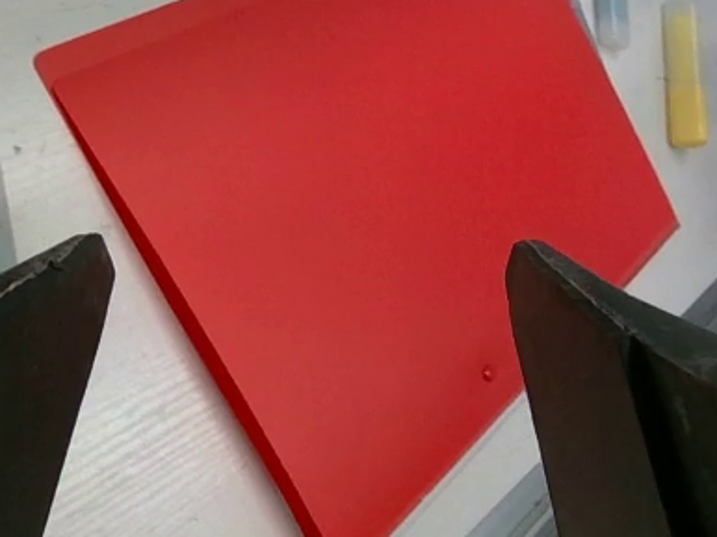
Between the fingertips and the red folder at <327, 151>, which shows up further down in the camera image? the fingertips
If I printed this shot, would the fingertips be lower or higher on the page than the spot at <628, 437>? higher
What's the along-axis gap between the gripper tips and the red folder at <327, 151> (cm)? 14.3 cm
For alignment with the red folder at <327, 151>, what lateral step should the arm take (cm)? right: 0.3 cm
